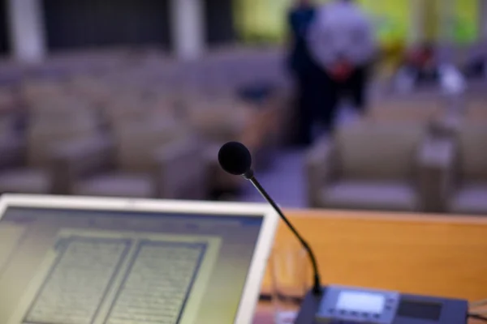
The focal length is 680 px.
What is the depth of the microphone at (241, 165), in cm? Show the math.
Edges: (218, 151), (321, 290)
Actual size parallel to the image plane ≈ 26.9 cm
Size in pixels = √((321 − 218)² + (290 − 151)²) = 173 px
Depth = focal length × actual size ÷ size in pixels = 680 × 26.9 ÷ 173 = 105.7 cm
